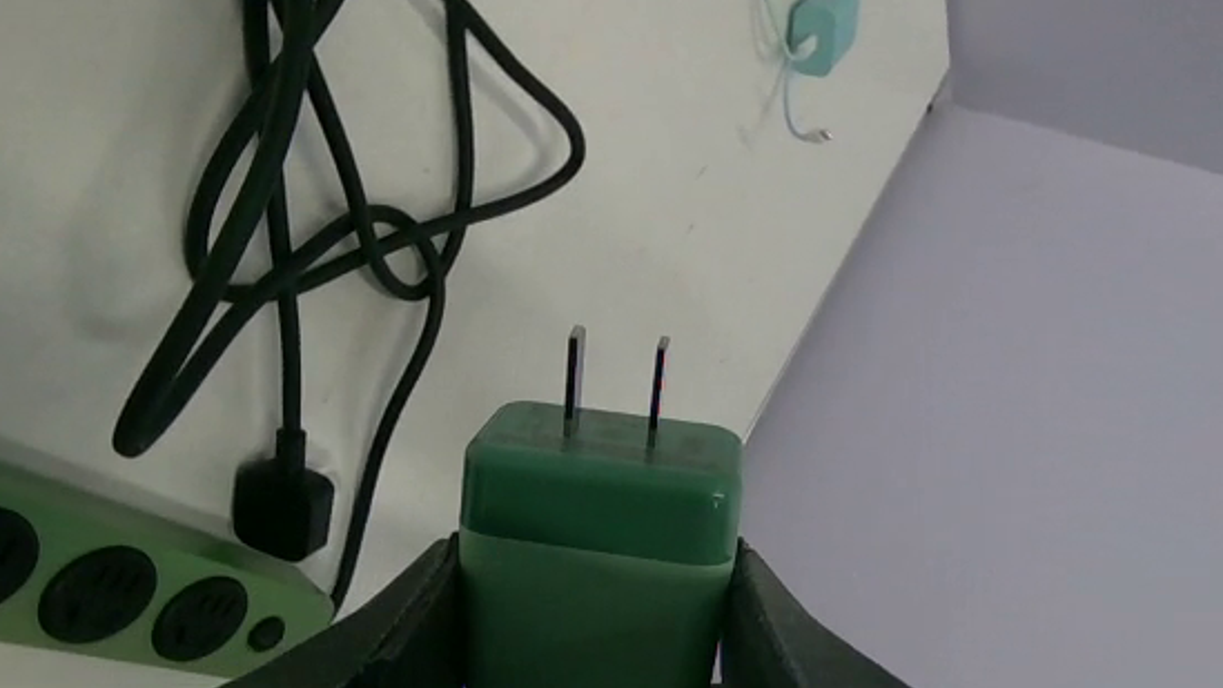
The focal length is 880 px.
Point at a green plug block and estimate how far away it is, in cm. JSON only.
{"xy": [602, 553], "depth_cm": 12.5}
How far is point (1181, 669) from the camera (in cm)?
68.3
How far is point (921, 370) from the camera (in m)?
0.82
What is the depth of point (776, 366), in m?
0.78
